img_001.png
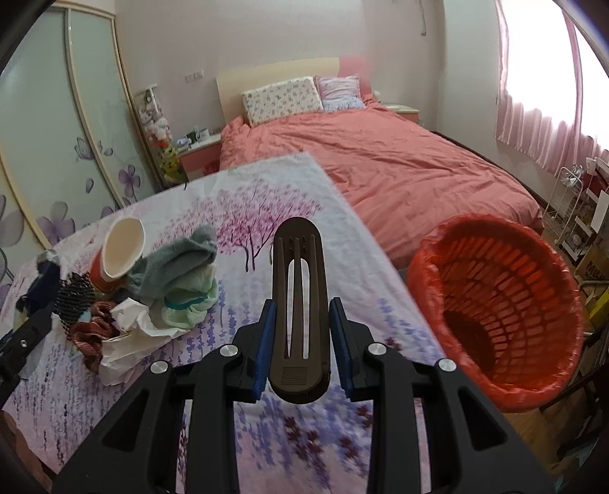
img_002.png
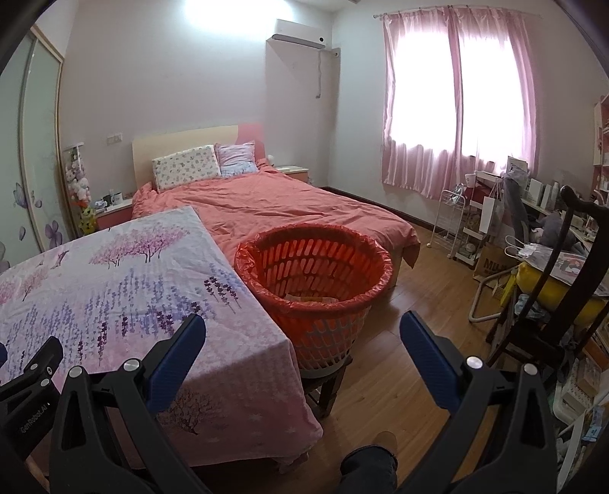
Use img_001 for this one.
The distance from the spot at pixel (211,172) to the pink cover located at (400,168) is 4.8 ft.
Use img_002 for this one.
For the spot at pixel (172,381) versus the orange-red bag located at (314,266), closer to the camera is the spot at pixel (172,381).
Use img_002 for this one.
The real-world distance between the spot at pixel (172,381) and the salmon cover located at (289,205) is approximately 4.6 ft.
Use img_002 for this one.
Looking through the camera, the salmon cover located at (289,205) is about 4.7 ft away.
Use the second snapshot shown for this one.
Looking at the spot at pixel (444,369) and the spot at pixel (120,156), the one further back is the spot at pixel (120,156).
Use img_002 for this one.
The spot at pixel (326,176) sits 11.2 ft from the camera.
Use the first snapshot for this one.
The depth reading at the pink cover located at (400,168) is 3.1 ft.
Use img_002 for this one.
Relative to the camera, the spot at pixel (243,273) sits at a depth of 1.2 ft.
